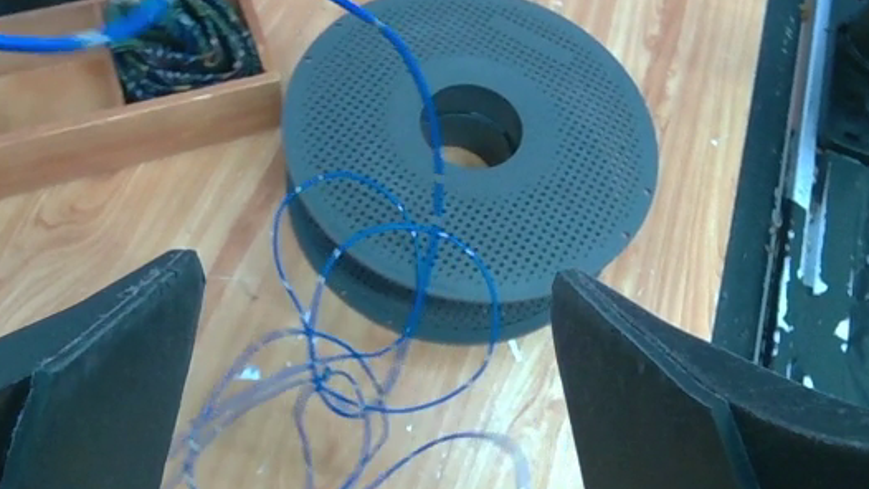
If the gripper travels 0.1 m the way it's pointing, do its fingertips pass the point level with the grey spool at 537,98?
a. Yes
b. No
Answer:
b
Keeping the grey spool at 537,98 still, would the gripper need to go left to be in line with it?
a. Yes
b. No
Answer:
b
